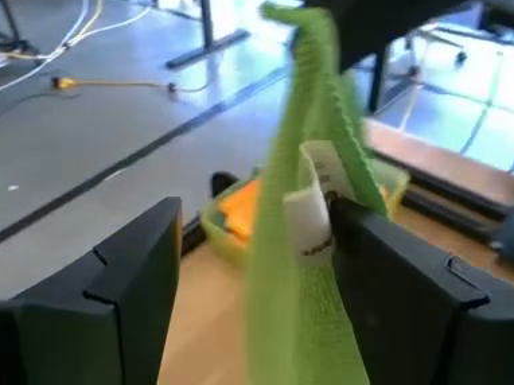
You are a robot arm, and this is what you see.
> Without moving the gripper, would the white label @ (307, 218) need to be moved left to get in line with it? True or false?
true
> Hey, can you tell me whether the towel @ (314, 170) is to the left of the gripper? True or false?
false
